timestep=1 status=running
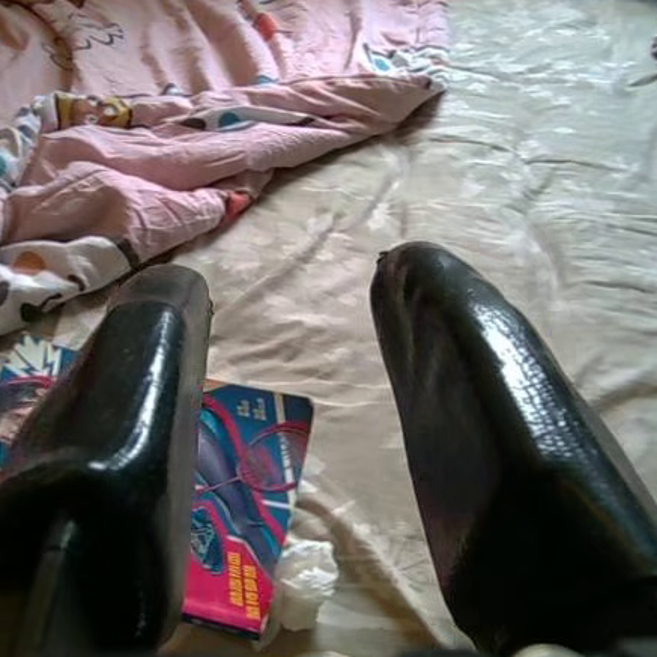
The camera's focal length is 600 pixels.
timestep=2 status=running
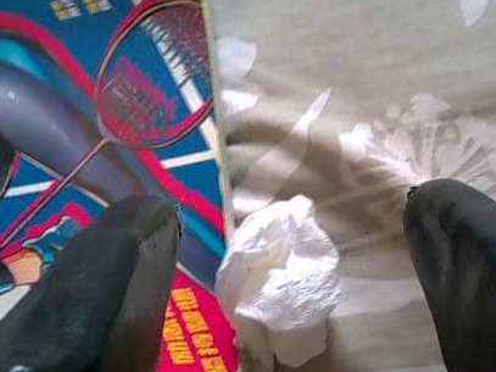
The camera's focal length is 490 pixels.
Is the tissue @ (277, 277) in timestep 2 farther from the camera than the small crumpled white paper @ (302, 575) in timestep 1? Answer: no
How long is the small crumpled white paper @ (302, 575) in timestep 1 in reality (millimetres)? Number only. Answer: 44
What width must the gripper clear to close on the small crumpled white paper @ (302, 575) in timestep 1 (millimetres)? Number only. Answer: 31
